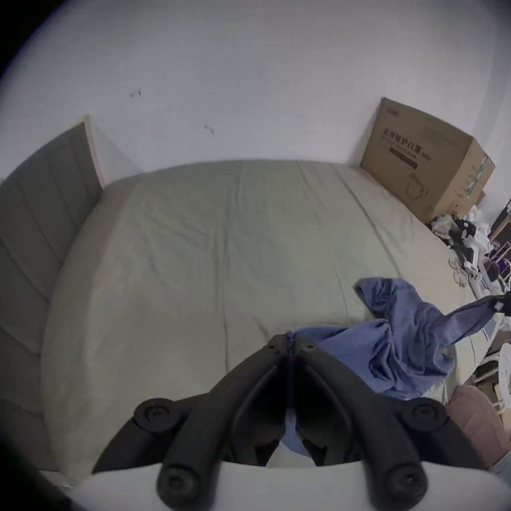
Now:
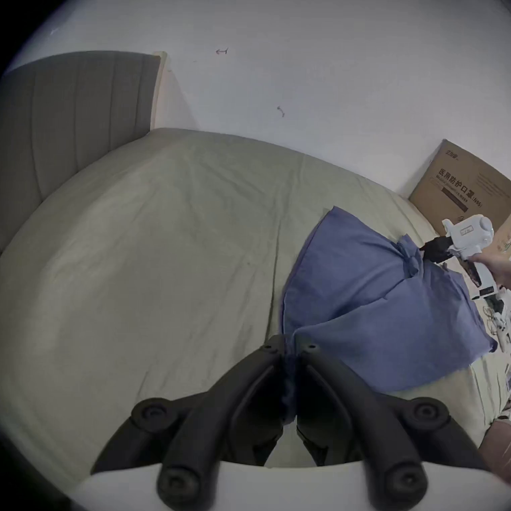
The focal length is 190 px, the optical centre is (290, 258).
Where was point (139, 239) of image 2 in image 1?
[134, 312]
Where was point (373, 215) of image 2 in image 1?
[311, 209]
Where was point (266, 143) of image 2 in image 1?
[206, 162]
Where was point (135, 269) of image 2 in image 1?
[141, 334]
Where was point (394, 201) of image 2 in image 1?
[341, 177]
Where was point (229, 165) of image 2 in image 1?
[175, 212]
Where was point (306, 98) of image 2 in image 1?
[227, 108]
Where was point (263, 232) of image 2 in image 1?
[210, 274]
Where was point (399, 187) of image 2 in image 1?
[347, 156]
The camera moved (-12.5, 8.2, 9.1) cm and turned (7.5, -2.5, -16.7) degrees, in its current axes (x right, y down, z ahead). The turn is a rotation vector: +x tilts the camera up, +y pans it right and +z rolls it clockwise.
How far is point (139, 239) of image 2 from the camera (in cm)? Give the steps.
In image 1: (134, 312)
Lens distortion: too large to triangulate
Depth by eye ≈ 21.3 cm
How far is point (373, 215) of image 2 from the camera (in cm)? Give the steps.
In image 1: (311, 209)
Lens distortion: too large to triangulate
Depth by eye ≈ 54.7 cm
